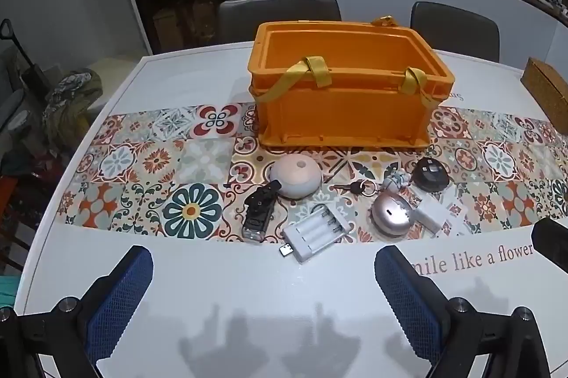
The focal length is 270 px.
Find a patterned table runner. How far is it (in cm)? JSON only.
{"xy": [172, 173], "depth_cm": 42.5}
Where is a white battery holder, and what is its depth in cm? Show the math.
Position in the image: (324, 226)
Opposite edges: (282, 253), (340, 214)
Size in pixels = √((340 − 282)² + (253 − 214)²) = 70 px
True size ≈ 8.8 cm
Depth = focal length × true size / size in pixels = 270 × 8.8 / 70 = 33.9 cm
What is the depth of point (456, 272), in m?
0.271
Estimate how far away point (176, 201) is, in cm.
38.8
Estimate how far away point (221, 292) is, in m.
0.300
